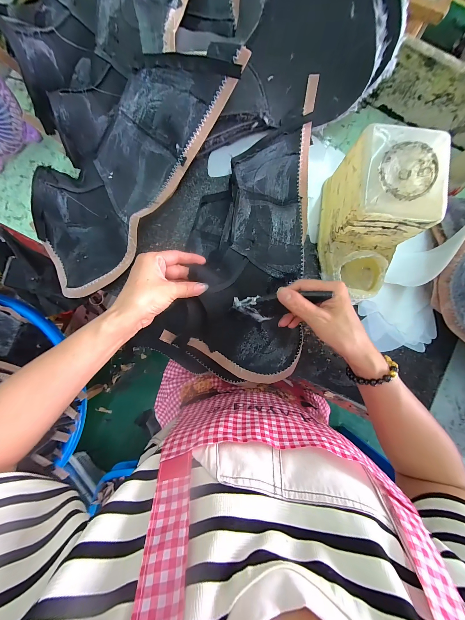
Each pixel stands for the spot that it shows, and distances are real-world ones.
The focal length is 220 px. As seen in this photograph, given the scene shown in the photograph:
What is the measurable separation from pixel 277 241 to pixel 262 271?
0.171 ft

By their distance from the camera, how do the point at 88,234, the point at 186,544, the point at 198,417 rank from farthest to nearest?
the point at 88,234, the point at 198,417, the point at 186,544

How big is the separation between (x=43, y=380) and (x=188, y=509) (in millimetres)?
180

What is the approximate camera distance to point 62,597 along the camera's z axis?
0.127 meters

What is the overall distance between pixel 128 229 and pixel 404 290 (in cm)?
46.0

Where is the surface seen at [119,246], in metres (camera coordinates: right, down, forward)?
(-0.183, -0.102, 0.358)

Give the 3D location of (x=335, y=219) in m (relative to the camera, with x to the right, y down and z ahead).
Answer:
(0.151, -0.133, 0.324)

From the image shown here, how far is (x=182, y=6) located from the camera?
0.301 metres

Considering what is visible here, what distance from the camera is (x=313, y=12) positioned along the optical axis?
298 mm

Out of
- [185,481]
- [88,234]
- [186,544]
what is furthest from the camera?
[88,234]

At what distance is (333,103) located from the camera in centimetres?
34.5

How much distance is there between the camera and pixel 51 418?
23.2 cm

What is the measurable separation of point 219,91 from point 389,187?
0.260 metres

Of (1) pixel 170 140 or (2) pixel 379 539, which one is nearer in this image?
(2) pixel 379 539

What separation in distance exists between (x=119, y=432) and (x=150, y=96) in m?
1.279

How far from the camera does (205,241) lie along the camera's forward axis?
368mm

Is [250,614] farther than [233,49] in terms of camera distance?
No

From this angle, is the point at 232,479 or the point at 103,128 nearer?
the point at 232,479

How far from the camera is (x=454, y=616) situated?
13.4 centimetres

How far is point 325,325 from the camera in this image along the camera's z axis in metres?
0.242

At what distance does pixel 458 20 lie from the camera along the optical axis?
107.4 cm

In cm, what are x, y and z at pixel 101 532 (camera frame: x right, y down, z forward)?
(-9.2, 15.7, 15.5)

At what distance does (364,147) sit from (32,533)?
0.494 m
